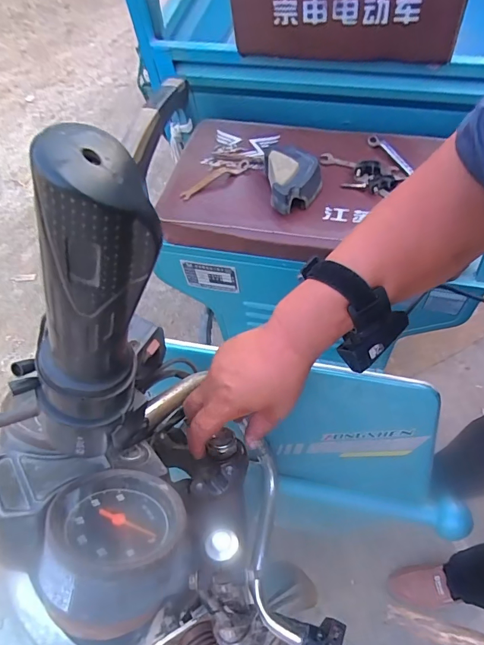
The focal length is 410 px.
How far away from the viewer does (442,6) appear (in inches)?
29.08

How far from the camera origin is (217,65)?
958mm

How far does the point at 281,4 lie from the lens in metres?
0.797

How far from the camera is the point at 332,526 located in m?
0.970

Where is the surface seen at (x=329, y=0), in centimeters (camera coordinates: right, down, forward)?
(15.8, -51.4, 77.3)

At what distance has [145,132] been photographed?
0.811 m

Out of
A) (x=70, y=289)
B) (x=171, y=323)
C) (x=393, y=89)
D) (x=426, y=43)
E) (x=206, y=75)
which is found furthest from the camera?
(x=171, y=323)

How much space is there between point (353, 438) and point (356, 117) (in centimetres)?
74.0

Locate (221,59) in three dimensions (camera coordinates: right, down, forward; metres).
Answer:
(-0.027, -0.509, 0.945)

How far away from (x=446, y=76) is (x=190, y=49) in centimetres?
50.0

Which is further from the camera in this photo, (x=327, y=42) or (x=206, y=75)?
(x=206, y=75)

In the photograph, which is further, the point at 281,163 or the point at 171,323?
the point at 171,323

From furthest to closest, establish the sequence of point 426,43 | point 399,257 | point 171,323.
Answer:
point 171,323 → point 426,43 → point 399,257

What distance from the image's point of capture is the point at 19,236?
180.1 centimetres

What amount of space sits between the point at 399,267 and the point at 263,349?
13.3cm

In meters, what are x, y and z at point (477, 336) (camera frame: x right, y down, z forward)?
(0.769, 0.067, 1.248)

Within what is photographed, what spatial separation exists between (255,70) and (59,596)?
0.967 m

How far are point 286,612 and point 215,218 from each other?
76.0 cm

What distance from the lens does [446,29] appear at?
75.9 cm

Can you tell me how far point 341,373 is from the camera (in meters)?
0.453

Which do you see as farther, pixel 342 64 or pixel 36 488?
pixel 342 64

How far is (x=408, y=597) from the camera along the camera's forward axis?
869 millimetres

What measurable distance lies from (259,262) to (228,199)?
0.135 meters
